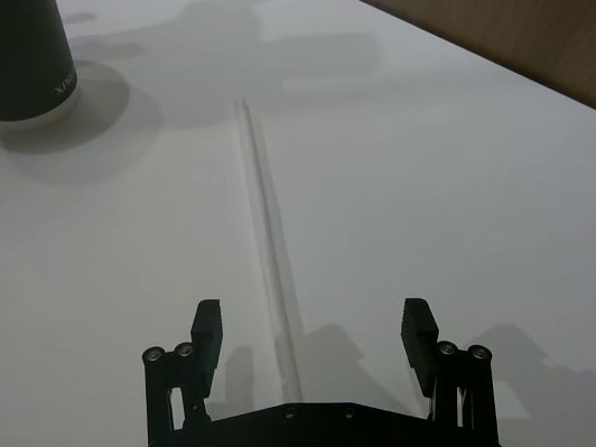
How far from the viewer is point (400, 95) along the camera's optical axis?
0.31m

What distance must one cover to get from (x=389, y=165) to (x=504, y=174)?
0.231 ft

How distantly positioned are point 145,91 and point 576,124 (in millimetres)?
293

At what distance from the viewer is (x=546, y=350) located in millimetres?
212

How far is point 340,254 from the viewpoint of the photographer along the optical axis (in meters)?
0.23

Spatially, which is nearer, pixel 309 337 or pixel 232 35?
pixel 309 337

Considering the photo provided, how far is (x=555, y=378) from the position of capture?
8.09 inches

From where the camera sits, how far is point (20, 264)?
8.68 inches

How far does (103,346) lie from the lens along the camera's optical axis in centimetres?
19.9

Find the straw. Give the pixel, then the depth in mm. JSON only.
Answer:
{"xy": [262, 214], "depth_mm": 246}

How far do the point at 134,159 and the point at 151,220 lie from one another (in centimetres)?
4.9

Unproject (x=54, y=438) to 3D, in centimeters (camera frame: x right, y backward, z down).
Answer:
(-9.9, -17.7, 8.8)

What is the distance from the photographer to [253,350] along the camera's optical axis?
0.20m

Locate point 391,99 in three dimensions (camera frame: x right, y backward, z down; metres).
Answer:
(0.065, -0.304, -0.086)

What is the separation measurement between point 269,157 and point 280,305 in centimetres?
9.8

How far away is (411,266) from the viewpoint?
23.3 cm

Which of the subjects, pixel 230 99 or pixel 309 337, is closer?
pixel 309 337

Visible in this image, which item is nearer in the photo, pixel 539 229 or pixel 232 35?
pixel 539 229
